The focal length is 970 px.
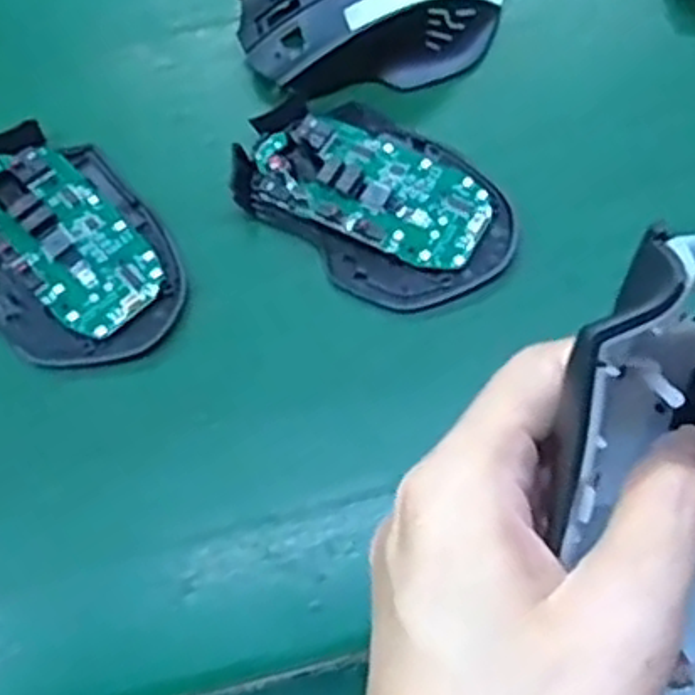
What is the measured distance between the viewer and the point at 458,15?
41.1cm

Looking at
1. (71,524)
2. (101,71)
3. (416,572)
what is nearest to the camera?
(416,572)

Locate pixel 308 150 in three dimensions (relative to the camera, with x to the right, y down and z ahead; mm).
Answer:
(-15, -80, 395)

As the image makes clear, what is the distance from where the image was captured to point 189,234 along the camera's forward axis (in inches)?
15.58

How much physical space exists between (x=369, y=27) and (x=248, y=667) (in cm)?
25.2

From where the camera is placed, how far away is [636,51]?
1.370ft

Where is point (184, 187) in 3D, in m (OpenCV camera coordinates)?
(-0.067, -0.066, 0.406)

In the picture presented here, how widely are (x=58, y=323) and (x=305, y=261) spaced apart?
99 millimetres

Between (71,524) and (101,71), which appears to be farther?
(101,71)

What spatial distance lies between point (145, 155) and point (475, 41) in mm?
151

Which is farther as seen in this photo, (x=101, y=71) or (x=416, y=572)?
(x=101, y=71)

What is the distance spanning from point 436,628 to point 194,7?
349mm

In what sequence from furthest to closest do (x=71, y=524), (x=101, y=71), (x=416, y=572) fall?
1. (x=101, y=71)
2. (x=71, y=524)
3. (x=416, y=572)

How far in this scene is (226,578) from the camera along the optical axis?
350mm

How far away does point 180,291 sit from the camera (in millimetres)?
386

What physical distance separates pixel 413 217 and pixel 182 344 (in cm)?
10.3

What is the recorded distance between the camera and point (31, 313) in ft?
1.278

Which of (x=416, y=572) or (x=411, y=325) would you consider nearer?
(x=416, y=572)

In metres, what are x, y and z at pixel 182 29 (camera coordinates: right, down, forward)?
(-0.073, -0.143, 0.441)

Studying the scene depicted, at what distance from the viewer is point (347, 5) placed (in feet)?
1.303

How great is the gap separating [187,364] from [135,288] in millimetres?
37

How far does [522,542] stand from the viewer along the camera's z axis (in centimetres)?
18.3

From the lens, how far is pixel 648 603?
170 millimetres
